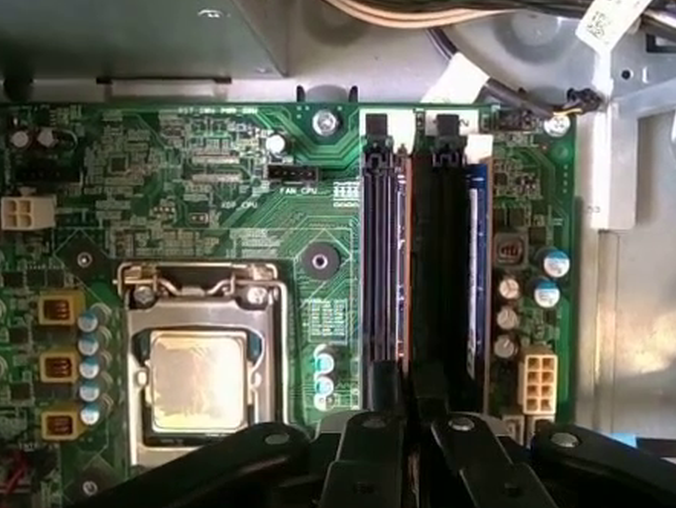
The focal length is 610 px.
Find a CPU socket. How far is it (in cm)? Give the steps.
Pixel: (207, 323)
Edges: (127, 365), (282, 355)
Span in pixels = √((282 − 127)² + (365 − 355)²) = 155 px
Physical span ≈ 4.9 cm
Depth = focal length × physical span ÷ span in pixels = 610 × 4.9 ÷ 155 = 19.3 cm
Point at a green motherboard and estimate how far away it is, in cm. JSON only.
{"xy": [110, 285], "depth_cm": 19.1}
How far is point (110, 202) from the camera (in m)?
0.190
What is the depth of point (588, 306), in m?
0.204
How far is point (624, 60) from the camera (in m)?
0.193
